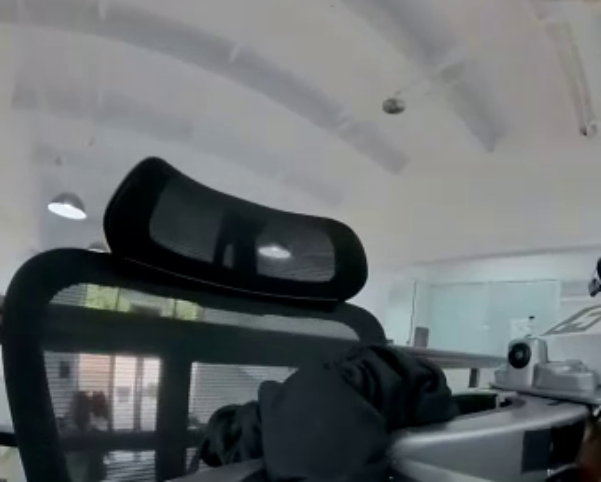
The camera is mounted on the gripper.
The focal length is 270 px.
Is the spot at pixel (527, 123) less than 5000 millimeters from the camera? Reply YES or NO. YES.
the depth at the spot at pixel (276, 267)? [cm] It's about 38.7 centimeters away.
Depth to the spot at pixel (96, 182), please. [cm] It's 460.0 centimeters away.
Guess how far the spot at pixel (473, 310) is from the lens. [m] Somewhere near 4.266 meters.
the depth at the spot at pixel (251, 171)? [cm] About 466.1 centimeters from the camera.
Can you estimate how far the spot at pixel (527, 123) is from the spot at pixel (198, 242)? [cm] 391.4 centimeters or so.
